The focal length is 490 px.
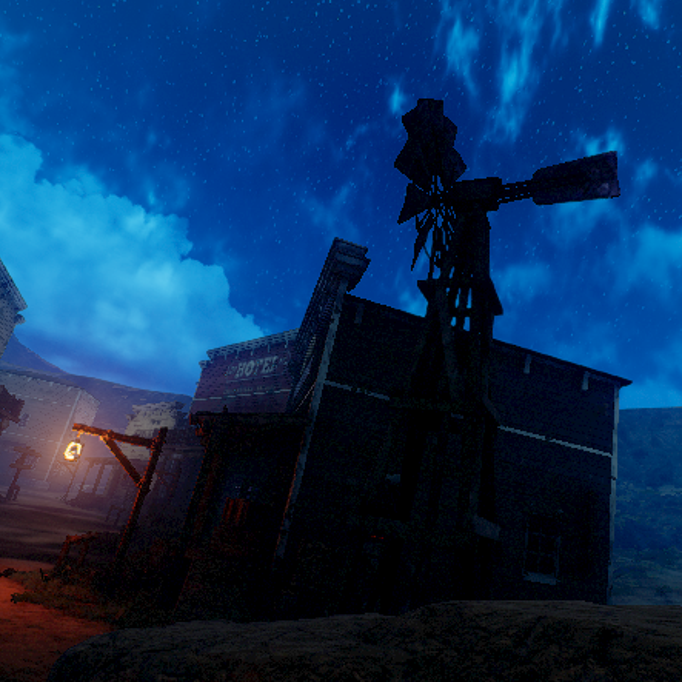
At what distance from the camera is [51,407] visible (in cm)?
5631

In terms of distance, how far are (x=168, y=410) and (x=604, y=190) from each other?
39554mm

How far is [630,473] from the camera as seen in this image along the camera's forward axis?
57.8 meters

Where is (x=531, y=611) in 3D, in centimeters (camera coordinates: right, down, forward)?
(67, 95, 161)

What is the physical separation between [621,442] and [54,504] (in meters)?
65.9

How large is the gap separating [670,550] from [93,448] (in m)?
78.2

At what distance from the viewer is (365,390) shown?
1128cm

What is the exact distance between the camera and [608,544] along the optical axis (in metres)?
11.3

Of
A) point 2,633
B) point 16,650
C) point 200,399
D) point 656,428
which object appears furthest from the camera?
point 656,428

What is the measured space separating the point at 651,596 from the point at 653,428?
46383 millimetres

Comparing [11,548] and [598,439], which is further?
[11,548]

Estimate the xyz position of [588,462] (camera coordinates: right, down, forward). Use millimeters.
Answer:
(6379, 3128, 11865)

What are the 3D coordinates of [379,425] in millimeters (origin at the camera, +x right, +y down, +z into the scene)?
(910, 1943, 11092)

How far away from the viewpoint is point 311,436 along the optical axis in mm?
10728

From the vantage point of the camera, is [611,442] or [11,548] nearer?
[611,442]

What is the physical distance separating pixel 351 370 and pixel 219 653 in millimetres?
9793

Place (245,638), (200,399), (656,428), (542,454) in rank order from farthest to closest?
(656,428), (200,399), (542,454), (245,638)

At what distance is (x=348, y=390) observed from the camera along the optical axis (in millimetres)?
11212

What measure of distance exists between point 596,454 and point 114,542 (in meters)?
14.9

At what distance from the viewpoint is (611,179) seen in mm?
6363

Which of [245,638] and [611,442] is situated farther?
[611,442]

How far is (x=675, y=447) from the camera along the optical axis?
5953cm

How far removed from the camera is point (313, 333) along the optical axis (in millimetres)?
16750
